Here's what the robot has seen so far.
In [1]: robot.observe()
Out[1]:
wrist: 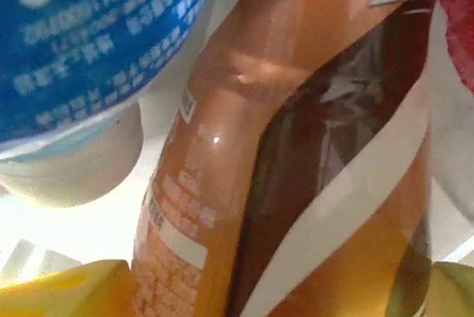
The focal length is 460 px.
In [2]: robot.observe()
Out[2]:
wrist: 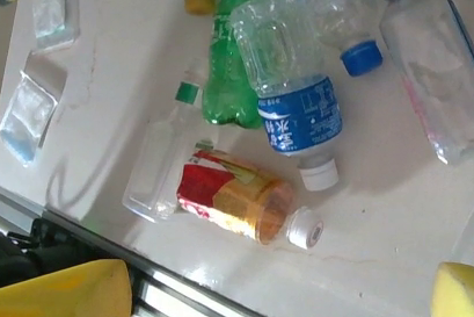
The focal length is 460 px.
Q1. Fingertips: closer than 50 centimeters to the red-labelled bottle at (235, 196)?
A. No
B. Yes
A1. B. Yes

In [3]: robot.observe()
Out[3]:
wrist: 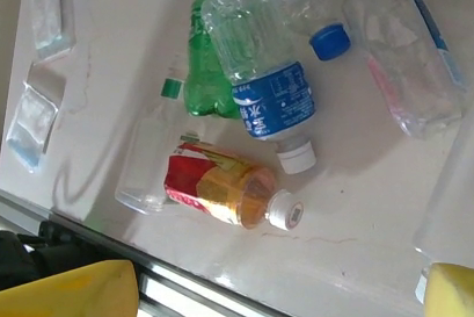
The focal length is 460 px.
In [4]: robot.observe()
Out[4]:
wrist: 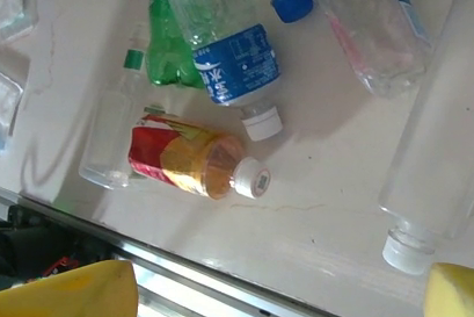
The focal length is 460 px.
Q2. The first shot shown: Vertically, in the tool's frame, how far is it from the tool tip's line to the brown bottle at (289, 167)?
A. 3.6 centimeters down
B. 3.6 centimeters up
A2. B. 3.6 centimeters up

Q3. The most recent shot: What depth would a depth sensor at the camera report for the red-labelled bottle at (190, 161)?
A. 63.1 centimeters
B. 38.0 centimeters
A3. B. 38.0 centimeters

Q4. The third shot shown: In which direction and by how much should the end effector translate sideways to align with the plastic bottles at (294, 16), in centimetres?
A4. 1.2 centimeters to the right

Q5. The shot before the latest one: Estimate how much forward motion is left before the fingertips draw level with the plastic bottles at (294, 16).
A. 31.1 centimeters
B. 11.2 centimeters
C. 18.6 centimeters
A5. A. 31.1 centimeters

